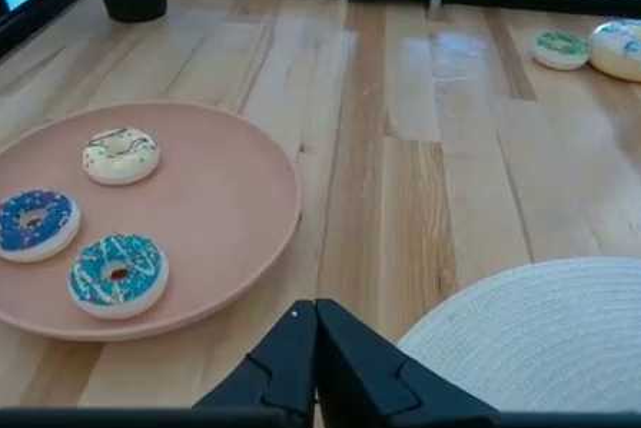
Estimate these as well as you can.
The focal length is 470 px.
Looking through the camera, how would the small white donut at pixel 120,151 have to move, left/right, up/down and forward/back, to end up at the pink plate at pixel 212,206? Measure in cm.
Answer:
Right: 6 cm / down: 4 cm / back: 1 cm.
Check this for me: is the small white donut at pixel 120,151 narrower than 2.7 cm?
Answer:
No.
